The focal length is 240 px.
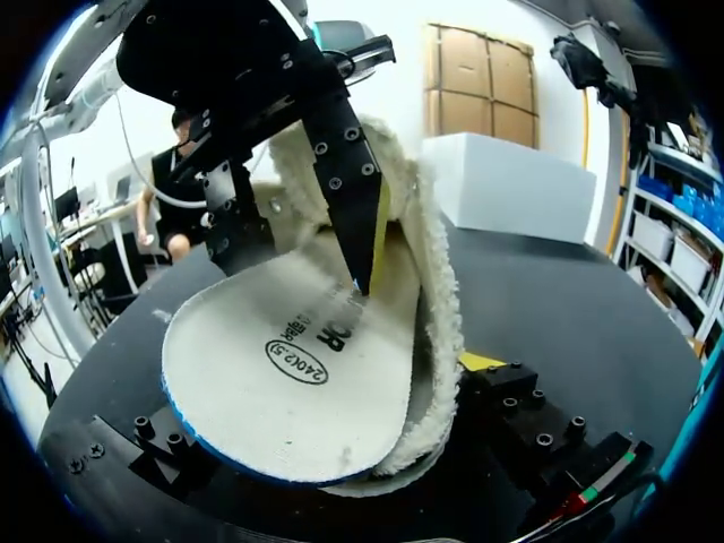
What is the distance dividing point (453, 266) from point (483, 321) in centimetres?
8.6

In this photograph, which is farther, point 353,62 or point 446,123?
point 446,123

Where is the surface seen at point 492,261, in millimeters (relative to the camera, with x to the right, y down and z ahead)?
(144, -7, 238)

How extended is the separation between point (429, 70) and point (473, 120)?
1.333ft

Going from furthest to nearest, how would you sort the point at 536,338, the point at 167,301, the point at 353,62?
the point at 167,301, the point at 536,338, the point at 353,62

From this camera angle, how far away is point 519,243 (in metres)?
0.29

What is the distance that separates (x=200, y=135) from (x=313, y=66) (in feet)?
0.22

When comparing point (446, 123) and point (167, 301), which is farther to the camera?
point (446, 123)

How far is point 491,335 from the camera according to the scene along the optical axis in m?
0.14

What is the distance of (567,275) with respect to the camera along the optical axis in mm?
210

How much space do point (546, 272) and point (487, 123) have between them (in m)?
1.37

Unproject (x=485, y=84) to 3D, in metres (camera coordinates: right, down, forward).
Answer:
(0.761, -1.136, 1.000)

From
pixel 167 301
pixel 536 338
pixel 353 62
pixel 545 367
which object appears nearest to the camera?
pixel 353 62

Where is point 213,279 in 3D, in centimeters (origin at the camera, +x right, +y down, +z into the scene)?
(-14.0, 1.1, 19.4)

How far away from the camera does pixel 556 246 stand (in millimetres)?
295

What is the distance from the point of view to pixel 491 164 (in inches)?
11.24

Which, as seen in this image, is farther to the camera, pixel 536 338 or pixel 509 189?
pixel 509 189

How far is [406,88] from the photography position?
1158mm

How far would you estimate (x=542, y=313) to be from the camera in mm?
153

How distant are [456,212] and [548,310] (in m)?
0.22

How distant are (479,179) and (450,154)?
83 millimetres

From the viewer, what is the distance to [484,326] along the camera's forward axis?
0.484 feet

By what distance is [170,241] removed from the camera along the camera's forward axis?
977mm
